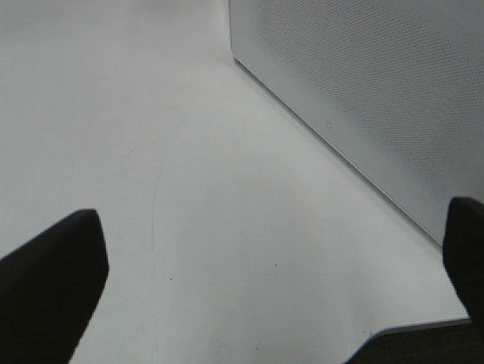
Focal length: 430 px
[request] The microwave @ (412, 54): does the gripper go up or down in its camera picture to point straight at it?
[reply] up
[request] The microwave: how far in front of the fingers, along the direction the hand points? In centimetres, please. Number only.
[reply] 20.8
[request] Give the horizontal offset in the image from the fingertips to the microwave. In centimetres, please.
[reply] right: 10.1
